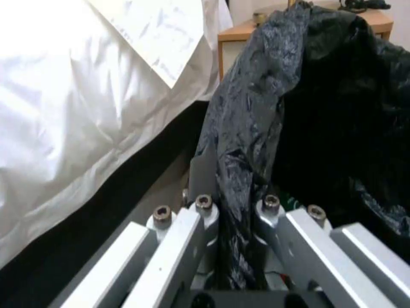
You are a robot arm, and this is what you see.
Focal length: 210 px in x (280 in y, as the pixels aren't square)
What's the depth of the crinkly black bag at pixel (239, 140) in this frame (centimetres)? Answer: 11.5 centimetres
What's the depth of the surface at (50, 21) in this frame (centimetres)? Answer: 27.4 centimetres
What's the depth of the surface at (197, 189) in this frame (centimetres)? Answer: 11.3 centimetres
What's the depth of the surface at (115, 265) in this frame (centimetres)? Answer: 7.2 centimetres
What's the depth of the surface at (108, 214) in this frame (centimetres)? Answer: 44.5 centimetres
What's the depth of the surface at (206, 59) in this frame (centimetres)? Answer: 46.9 centimetres
